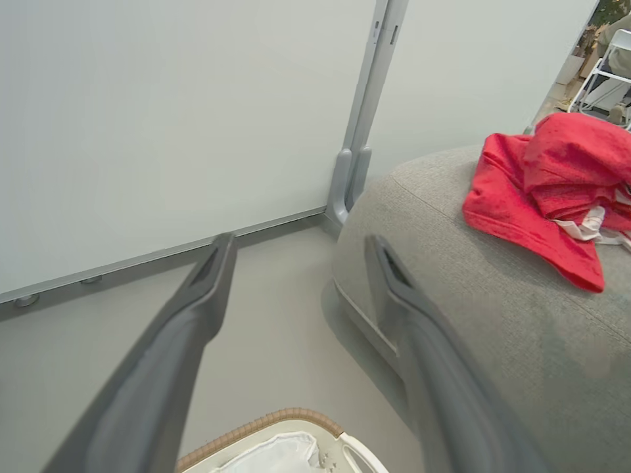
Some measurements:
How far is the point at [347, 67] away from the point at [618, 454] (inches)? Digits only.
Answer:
25.7
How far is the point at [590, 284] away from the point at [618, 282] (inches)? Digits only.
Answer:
1.7
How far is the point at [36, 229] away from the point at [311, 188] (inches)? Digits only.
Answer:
20.9
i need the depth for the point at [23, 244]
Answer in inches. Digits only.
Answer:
17.3
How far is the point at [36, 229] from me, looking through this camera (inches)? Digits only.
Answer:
17.3
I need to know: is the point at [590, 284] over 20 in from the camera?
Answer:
no
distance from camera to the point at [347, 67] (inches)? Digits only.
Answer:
24.3
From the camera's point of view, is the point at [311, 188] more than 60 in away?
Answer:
no
